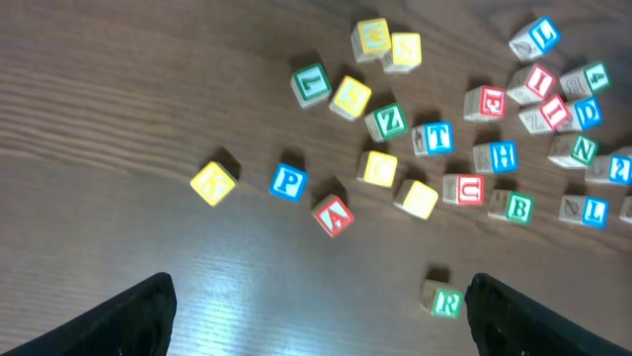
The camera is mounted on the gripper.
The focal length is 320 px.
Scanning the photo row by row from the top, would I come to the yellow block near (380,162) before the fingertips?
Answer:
Yep.
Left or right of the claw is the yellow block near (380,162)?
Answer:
Hmm, right.
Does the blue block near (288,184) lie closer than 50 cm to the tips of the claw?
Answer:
yep
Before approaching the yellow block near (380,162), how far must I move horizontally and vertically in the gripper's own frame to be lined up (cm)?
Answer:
Go 6.3 cm right and 5.6 cm down.
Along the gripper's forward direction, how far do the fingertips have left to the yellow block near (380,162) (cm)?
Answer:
22.6 cm forward.
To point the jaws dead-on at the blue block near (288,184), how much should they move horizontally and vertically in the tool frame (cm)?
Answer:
The gripper should go 2.8 cm left and 6.9 cm down.
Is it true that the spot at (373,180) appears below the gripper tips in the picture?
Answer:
Nope.
